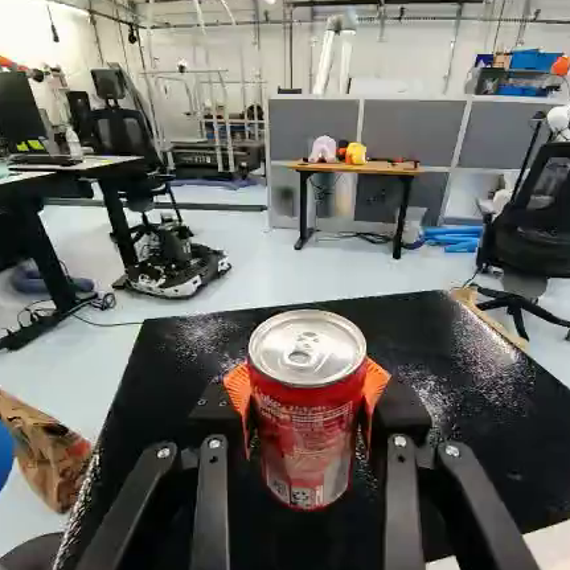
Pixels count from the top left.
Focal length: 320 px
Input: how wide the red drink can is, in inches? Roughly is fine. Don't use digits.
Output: two inches
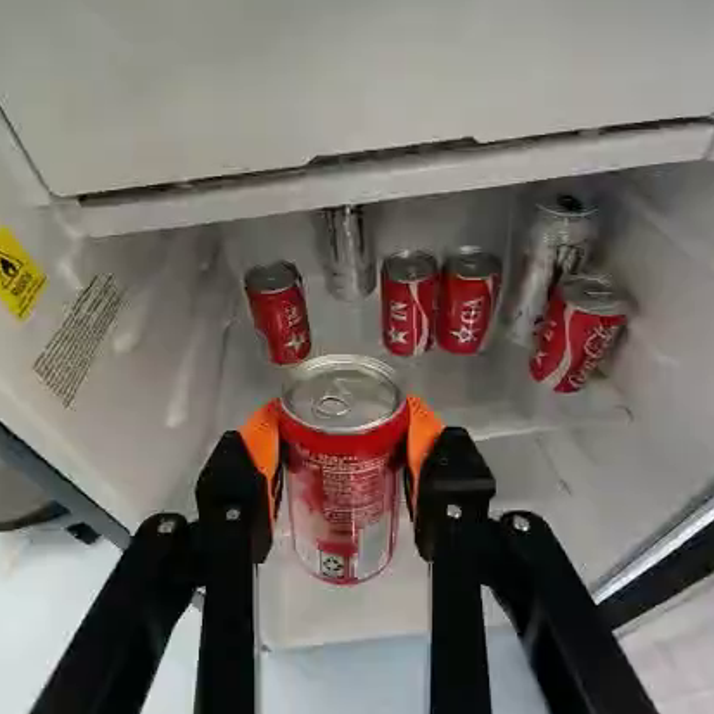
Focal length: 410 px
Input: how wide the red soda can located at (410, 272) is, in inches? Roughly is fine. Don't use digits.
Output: two inches
